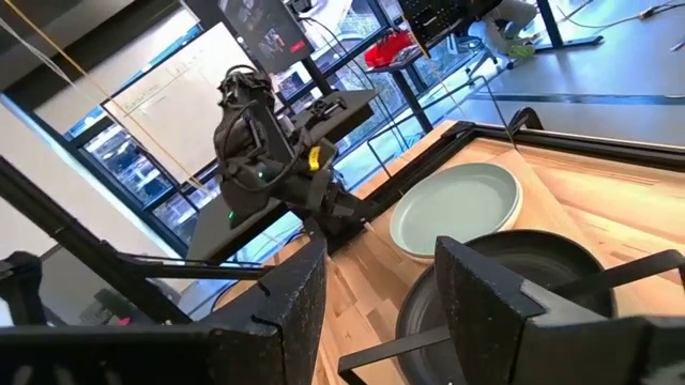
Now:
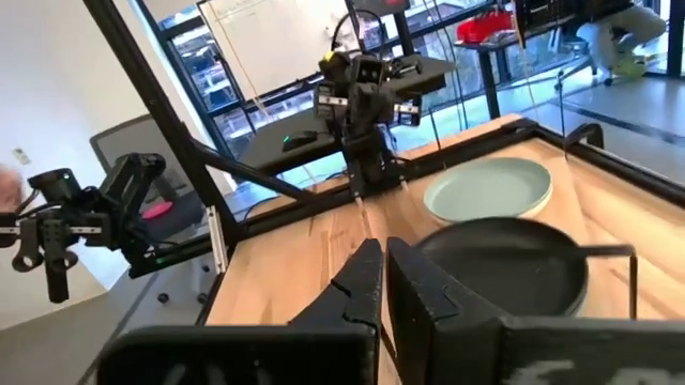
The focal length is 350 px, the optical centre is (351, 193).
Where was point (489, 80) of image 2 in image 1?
[409, 94]
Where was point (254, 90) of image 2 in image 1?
[186, 171]
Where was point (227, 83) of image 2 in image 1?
[157, 172]
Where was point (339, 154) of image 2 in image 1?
[290, 213]
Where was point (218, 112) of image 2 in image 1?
[157, 203]
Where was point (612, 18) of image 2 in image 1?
[492, 13]
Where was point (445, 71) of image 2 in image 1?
[368, 98]
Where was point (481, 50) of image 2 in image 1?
[392, 70]
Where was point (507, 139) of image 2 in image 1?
[451, 147]
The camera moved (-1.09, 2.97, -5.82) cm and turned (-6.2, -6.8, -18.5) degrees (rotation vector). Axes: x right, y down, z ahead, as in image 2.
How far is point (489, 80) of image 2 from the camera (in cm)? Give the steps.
Same point in image 1: (409, 94)
Lens distortion: small
Corrected for the turn = (409, 94) rotated by (6.2, 6.8, 18.5) degrees = (492, 81)
Shift in x = 492 - 489 = 3 px, too small to triangulate
Depth by eye: about 268.7 cm
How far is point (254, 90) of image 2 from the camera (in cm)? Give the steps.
Same point in image 1: (186, 171)
Lens distortion: small
Corrected for the turn = (186, 171) rotated by (6.2, 6.8, 18.5) degrees = (252, 91)
Shift in x = 252 - 254 = -2 px, too small to triangulate
Depth by eye: about 343.7 cm
